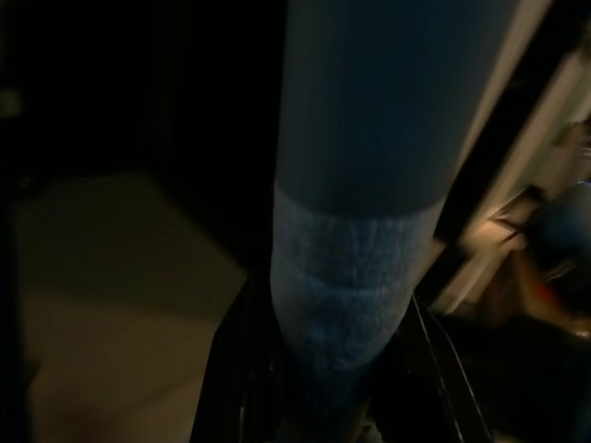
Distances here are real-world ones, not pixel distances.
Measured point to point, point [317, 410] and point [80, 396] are 37 in apart.
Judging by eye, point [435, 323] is 3 in from the camera.
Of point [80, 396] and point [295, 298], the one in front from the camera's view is point [295, 298].
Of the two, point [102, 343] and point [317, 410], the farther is point [102, 343].
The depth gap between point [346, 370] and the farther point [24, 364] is 30 in.
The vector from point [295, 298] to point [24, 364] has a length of 40 in.
